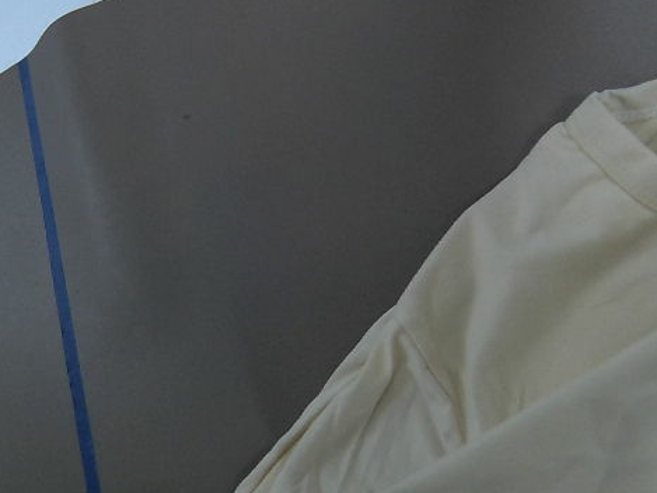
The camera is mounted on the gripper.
<question>Give the depth of the point at (226, 297) relative to the camera.
Options: 36 cm | 63 cm</question>
<answer>36 cm</answer>
<question>Give the depth of the point at (374, 191) relative to the camera.
Options: 24 cm | 34 cm | 12 cm | 17 cm</question>
<answer>34 cm</answer>
<question>Give the depth of the point at (453, 149) relative to the camera.
Options: 33 cm | 69 cm</question>
<answer>33 cm</answer>
<question>Give the depth of the point at (212, 315) relative to the camera.
Options: 36 cm | 24 cm | 56 cm</question>
<answer>36 cm</answer>
<question>Give the depth of the point at (397, 318) relative to the camera.
Options: 53 cm | 152 cm | 90 cm | 31 cm</question>
<answer>31 cm</answer>
